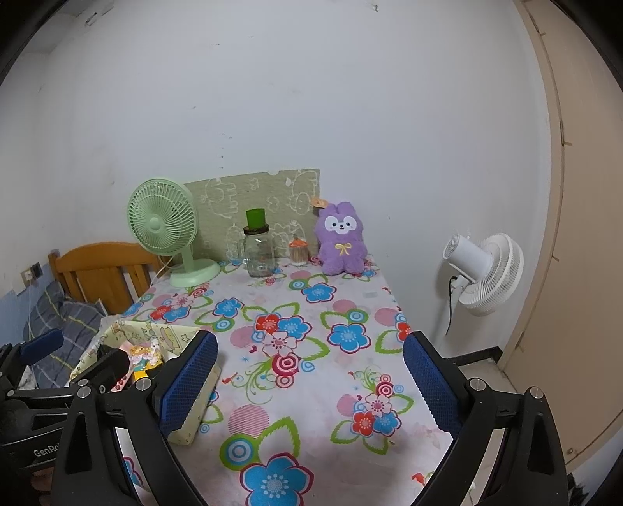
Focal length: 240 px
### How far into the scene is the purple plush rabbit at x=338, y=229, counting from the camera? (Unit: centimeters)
65.7 cm.

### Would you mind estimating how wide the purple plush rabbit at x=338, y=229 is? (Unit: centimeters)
12.2 cm.

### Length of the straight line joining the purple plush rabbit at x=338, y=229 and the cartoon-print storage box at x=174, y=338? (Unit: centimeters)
49.4 cm.

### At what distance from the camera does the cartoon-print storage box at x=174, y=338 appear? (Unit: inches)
12.6 in.

